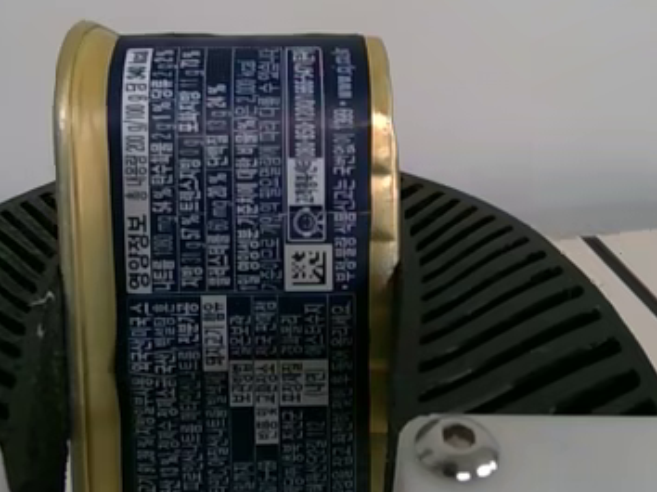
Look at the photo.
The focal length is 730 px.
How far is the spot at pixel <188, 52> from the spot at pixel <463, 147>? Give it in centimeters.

46.7cm.

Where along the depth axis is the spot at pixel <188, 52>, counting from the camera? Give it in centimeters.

10.2cm.

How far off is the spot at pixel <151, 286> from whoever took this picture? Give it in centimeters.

10.2cm.

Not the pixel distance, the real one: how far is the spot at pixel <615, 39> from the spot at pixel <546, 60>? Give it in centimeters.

5.6cm.

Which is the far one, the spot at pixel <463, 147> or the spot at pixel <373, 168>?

The spot at pixel <463, 147>.

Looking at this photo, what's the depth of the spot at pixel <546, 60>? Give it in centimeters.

51.9cm.

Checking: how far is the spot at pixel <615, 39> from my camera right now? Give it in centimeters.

52.6cm.

